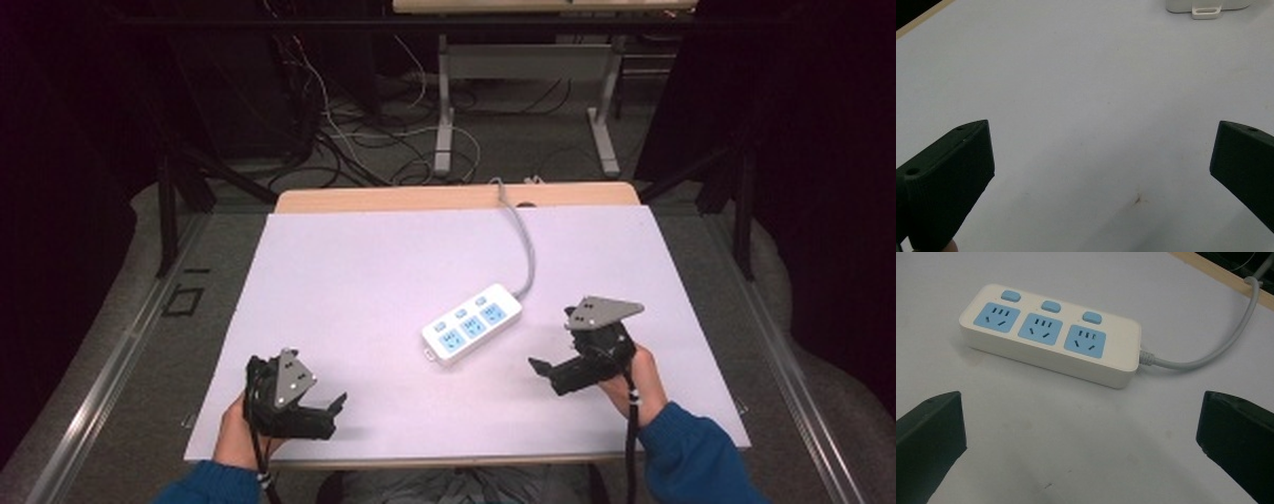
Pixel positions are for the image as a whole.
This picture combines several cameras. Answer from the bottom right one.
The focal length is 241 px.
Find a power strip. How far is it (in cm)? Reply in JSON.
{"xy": [1051, 335], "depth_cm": 21.4}
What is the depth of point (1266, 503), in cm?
6.8
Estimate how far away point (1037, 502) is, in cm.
16.5
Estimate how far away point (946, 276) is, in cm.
29.3
